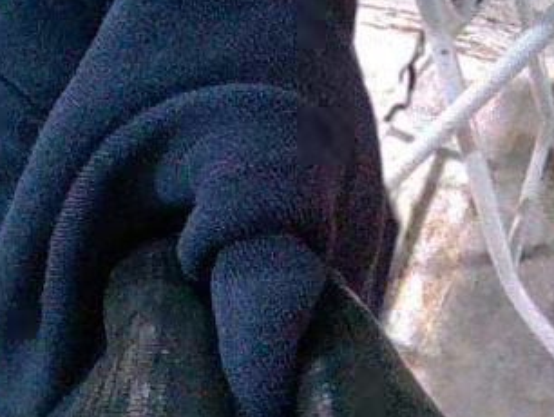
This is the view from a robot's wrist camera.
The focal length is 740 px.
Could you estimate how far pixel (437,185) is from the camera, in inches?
45.6 inches.
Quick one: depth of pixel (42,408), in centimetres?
9.8 centimetres.
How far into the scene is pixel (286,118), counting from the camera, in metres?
0.079 metres.
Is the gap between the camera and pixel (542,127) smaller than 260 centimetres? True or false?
True.
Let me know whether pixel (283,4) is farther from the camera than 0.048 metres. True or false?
True.
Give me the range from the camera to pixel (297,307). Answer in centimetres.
6.5 centimetres.
